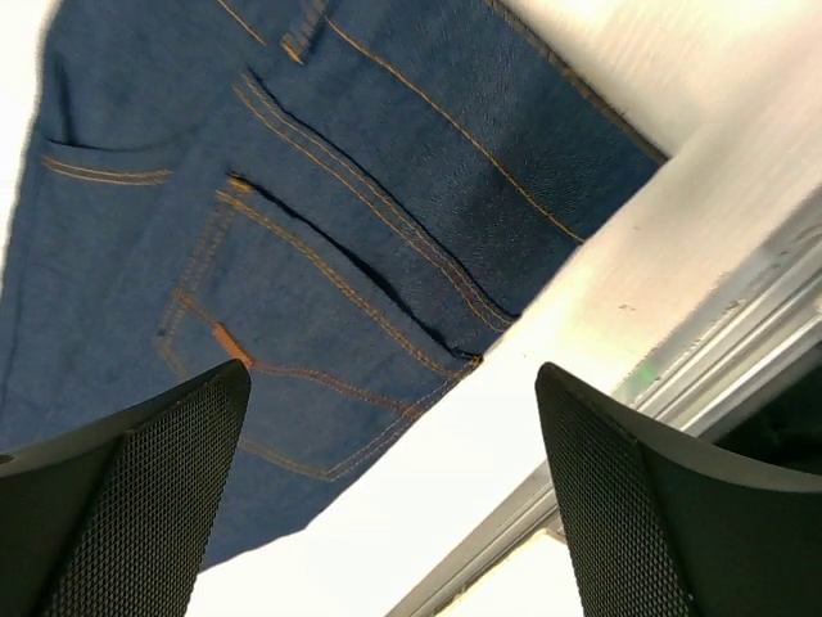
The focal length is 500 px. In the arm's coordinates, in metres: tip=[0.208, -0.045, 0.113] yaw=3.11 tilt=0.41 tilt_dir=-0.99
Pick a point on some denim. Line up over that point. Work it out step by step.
Denim: at (326, 193)
Where the gripper would land: (442, 260)
Gap right in the image ~ -0.052 m
Gap up in the image ~ 0.023 m
Image right, in the arm's axes = (cos(yaw), sin(yaw)) = (cos(3.11), sin(3.11)) = (-1.000, 0.032)
Image up, in the arm's axes = (-sin(yaw), cos(yaw)) = (-0.032, -1.000)
Move = gap right * image right + gap up * image up = -0.052 * (-1.000, 0.032) + 0.023 * (-0.032, -1.000) = (0.051, -0.025) m
Goal = tip + move = (0.208, -0.045) + (0.051, -0.025) = (0.259, -0.070) m
Distance to move = sqrt(0.051**2 + (-0.025)**2) = 0.057 m
Lined up already (within 0.02 m)? 0.057 >= 0.02, so no
